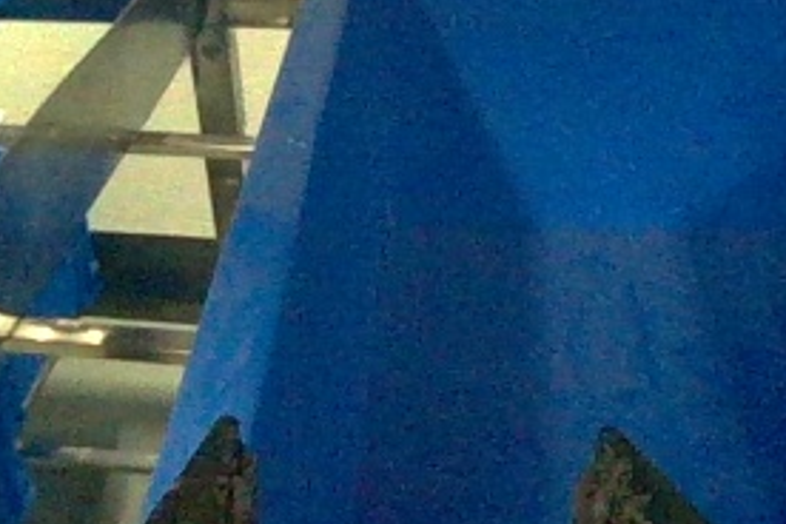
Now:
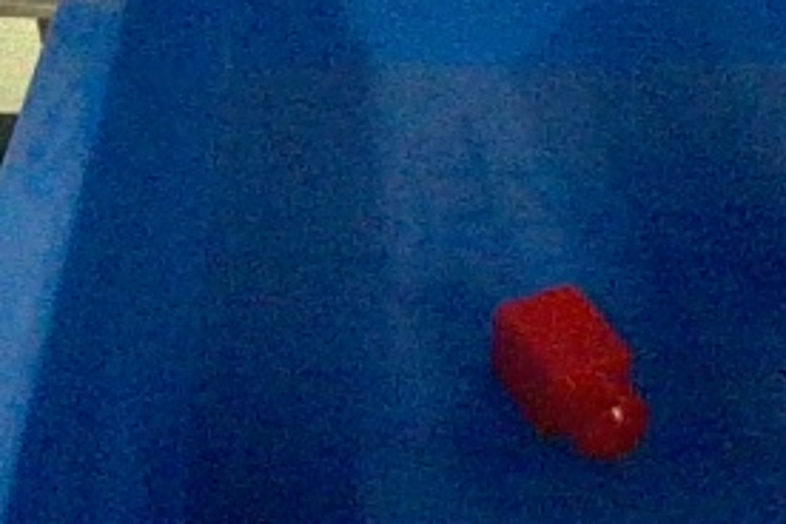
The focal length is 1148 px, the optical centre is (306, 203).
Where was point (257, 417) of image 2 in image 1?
out of view
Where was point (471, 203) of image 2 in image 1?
[635, 378]
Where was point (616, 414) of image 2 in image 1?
out of view
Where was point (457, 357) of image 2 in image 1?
out of view
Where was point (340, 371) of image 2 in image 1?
out of view
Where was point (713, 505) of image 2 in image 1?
out of view
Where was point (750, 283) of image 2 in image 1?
out of view
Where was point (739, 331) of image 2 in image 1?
out of view
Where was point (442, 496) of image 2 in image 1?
out of view
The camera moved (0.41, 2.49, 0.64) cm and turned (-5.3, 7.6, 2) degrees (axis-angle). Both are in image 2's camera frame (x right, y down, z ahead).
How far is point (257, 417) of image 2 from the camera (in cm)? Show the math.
Match in image 1: out of view, so can't triangulate
Depth by eye ≈ 40.3 cm
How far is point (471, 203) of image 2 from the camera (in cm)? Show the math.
Match in image 1: (635, 378)
Lens distortion: small
With the camera's turn undone = (635, 378) rotated by (5.3, -7.6, -2) degrees = (477, 258)
Disparity in y = 258 − 203 = 55 px
Pixels from centre = 258 − 203 = 55 px
Depth = (focal length × move down − pixels from centre × move ahead) ÷ disparity = (1148 × 2.49 − 55 × 0.64) ÷ 55 = (2858.52 − 35.2) ÷ 55 = 2823.32 ÷ 55 = 51.3 cm
